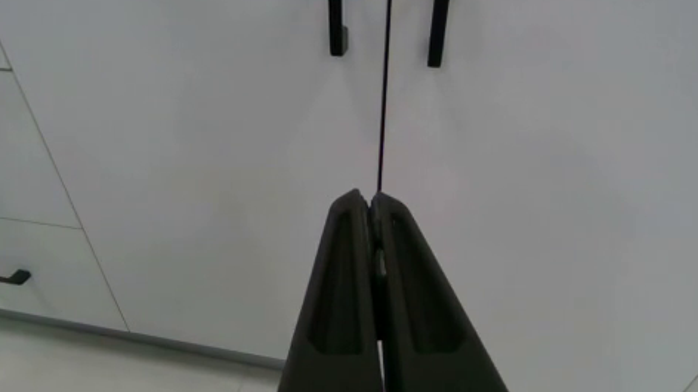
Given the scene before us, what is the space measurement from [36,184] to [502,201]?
55.0cm

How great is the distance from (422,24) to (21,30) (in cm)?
38.3

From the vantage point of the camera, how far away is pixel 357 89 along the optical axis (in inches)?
17.02

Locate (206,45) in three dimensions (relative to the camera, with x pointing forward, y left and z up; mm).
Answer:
(434, 127, 134)

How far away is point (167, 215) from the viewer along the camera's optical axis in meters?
0.571

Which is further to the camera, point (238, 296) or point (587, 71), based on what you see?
point (238, 296)

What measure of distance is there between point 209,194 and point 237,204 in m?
0.034

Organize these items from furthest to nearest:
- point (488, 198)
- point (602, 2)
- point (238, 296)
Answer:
point (238, 296), point (488, 198), point (602, 2)

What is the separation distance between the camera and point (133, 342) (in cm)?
83.9

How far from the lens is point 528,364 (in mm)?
601

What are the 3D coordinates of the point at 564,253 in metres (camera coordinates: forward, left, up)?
(0.488, -0.217, -0.059)

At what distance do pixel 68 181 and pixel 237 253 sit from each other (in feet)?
0.724

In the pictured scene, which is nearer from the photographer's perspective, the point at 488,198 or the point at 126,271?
the point at 488,198

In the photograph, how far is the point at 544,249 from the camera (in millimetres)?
490

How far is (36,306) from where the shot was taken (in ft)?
2.487

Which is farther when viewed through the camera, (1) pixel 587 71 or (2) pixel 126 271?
(2) pixel 126 271

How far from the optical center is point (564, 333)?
556 mm

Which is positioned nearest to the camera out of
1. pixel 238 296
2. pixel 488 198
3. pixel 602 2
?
pixel 602 2

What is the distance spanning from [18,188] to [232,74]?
1.195 feet

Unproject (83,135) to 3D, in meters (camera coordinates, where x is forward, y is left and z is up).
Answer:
(0.525, 0.292, 0.066)

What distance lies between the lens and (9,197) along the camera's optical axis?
614 mm

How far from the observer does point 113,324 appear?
0.740 m

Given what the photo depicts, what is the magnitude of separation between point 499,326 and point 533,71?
312mm
